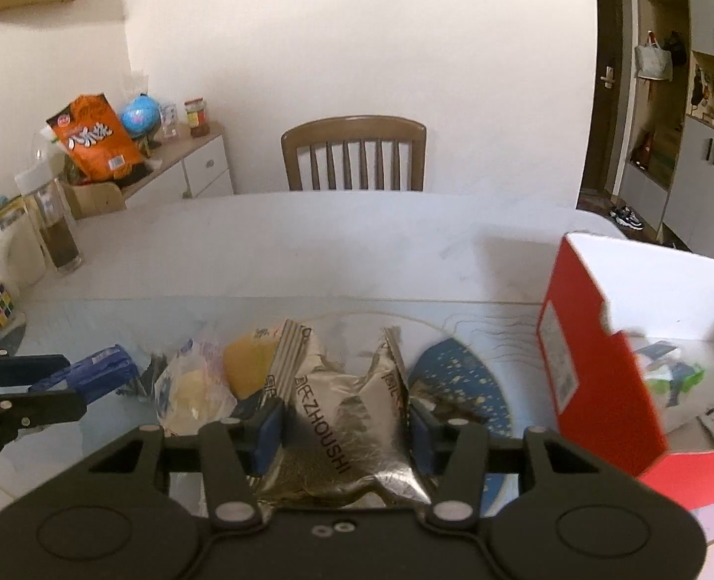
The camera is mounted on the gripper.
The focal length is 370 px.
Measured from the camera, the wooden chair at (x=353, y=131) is 109 cm away.
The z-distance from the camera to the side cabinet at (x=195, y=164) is 101 cm.
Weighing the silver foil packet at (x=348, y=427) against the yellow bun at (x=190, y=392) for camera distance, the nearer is the silver foil packet.
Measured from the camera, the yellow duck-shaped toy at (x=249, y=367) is 27 cm away.
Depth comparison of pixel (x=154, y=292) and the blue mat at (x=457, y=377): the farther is pixel (x=154, y=292).
